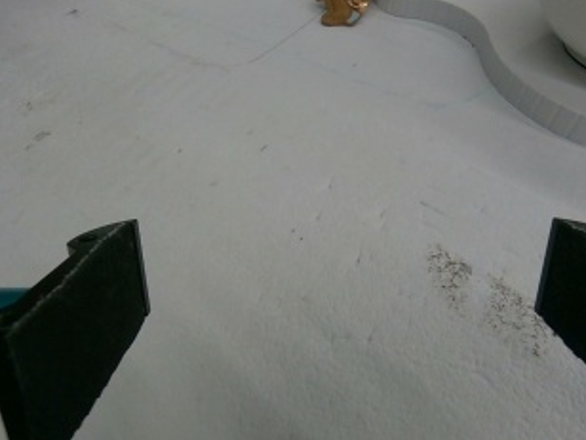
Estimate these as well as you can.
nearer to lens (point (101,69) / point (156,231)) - Point (156,231)
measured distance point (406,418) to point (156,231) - 12.6 centimeters
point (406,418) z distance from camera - 13.4 centimeters
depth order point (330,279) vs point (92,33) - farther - Point (92,33)
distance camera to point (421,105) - 22.8 centimeters
